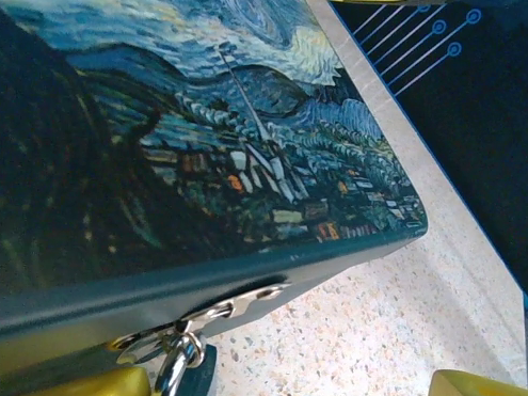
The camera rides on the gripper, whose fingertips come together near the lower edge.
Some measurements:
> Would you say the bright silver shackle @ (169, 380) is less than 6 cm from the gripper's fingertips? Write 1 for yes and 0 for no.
1
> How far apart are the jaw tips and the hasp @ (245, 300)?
1.0 in
